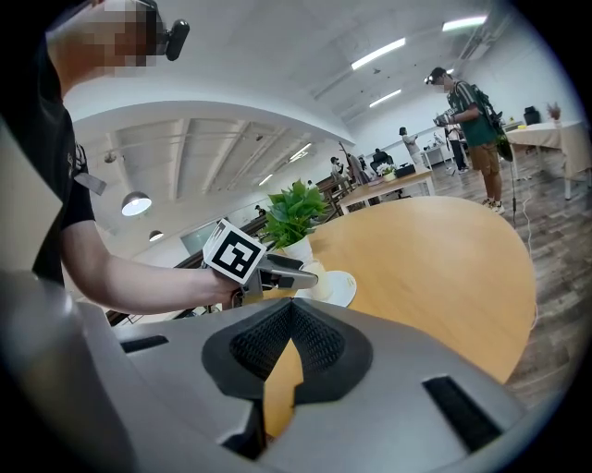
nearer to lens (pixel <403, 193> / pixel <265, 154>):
pixel <403, 193>
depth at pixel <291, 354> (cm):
20
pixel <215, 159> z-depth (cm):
407
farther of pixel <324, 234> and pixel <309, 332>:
pixel <324, 234>
